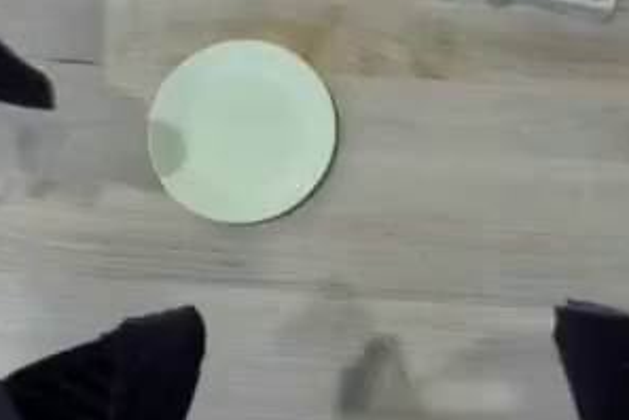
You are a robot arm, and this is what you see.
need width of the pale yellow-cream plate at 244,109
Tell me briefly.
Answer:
It's about 11.6cm across.
